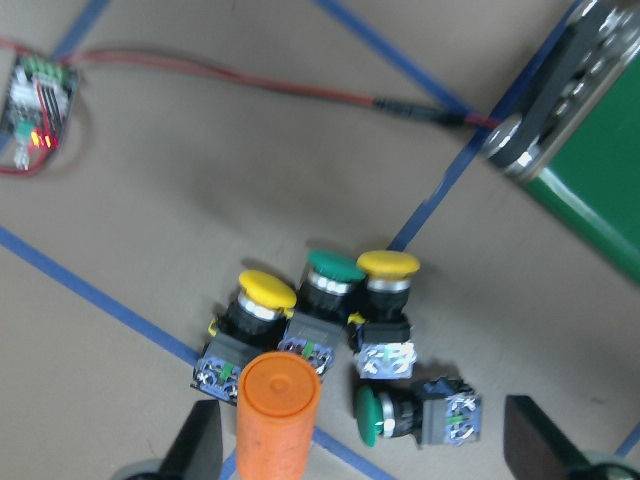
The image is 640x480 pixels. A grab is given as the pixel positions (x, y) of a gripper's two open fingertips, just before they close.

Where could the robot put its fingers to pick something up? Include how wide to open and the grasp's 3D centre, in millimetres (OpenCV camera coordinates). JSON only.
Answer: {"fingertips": [[415, 458], [432, 356]], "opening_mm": 75, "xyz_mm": [70, 115, 319]}

